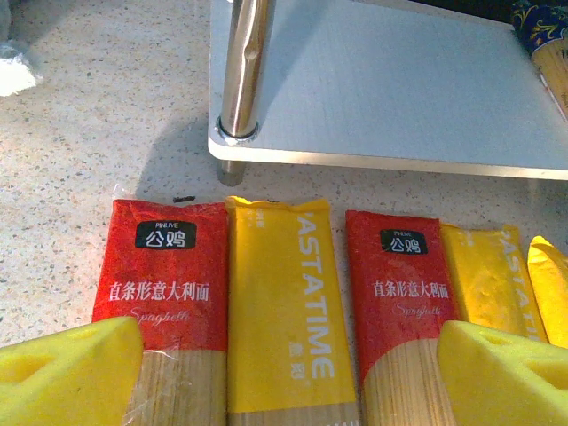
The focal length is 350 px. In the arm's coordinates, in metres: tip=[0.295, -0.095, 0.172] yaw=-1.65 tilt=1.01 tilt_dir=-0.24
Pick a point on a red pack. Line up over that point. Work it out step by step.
Red pack: at (164, 267)
Going straight down, the gripper lands at: (232, 376)
Gap right in the image ~ -0.051 m
Gap up in the image ~ 0.062 m
Image right, in the arm's axes = (cos(yaw), sin(yaw)) = (cos(-1.65), sin(-1.65)) = (-0.079, -0.997)
Image up, in the arm's axes = (-sin(yaw), cos(yaw)) = (0.997, -0.079)
Move = gap right * image right + gap up * image up = -0.051 * (-0.079, -0.997) + 0.062 * (0.997, -0.079) = (0.066, 0.046) m
New position = tip + move = (0.295, -0.095) + (0.066, 0.046) = (0.361, -0.049) m
Distance to move = sqrt(0.066**2 + 0.046**2) = 0.080 m
Lined up before moving (within 0.02 m)? 0.080 >= 0.02, so no
